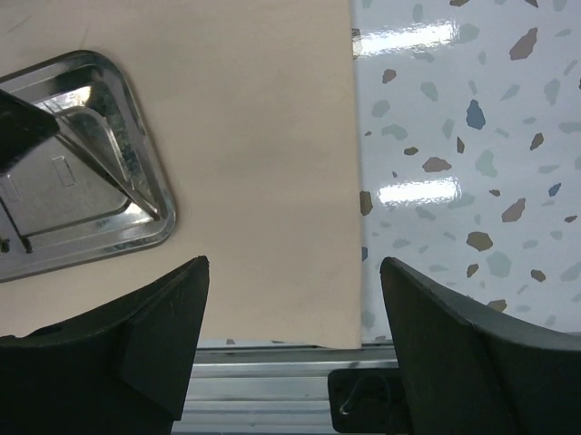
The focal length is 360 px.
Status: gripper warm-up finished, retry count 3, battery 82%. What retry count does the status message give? The retry count is 3.
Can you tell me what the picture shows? It looks down past two black gripper fingers at a tan sheet on a speckled surface, with a shiny metal tray on the left and a silvery metal strip along the bottom.
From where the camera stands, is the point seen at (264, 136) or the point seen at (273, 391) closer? The point seen at (264, 136).
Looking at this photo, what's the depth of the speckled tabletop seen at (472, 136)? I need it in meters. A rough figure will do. Approx. 0.27 m.
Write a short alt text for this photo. A metal tray sits on a plain tan sheet beside a white speckled surface, with dark gripper fingers in front.
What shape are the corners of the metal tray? Rounded
